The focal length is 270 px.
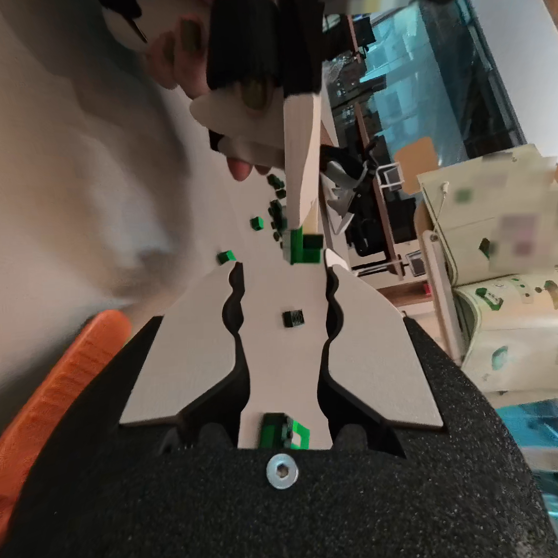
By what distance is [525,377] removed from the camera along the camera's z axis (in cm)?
38.2

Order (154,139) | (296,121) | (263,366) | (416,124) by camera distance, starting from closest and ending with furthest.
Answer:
(296,121), (154,139), (263,366), (416,124)

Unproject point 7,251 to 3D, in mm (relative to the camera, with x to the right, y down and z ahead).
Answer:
(-93, -9, 94)

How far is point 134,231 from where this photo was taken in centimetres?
14.1

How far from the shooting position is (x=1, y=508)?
0.234ft

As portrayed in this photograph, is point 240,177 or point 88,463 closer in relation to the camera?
point 88,463

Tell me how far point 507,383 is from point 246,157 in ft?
1.572

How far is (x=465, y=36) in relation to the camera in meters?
3.942

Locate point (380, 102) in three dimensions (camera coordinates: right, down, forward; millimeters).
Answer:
(1700, -2919, 4498)

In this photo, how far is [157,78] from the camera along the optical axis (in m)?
0.150

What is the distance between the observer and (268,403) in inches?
8.24

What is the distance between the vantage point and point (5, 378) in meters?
0.086

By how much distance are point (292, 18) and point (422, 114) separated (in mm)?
5177

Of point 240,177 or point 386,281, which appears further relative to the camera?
point 386,281

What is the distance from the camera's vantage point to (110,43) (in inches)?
6.17

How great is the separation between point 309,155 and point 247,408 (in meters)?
0.164

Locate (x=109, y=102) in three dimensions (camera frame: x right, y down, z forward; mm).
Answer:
(-89, -93, 146)

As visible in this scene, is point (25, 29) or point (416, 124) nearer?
point (25, 29)

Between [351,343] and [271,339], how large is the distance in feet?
0.528

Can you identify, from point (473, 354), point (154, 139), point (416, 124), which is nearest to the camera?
point (154, 139)

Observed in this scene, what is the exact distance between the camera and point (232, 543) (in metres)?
0.040

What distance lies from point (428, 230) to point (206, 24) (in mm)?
401
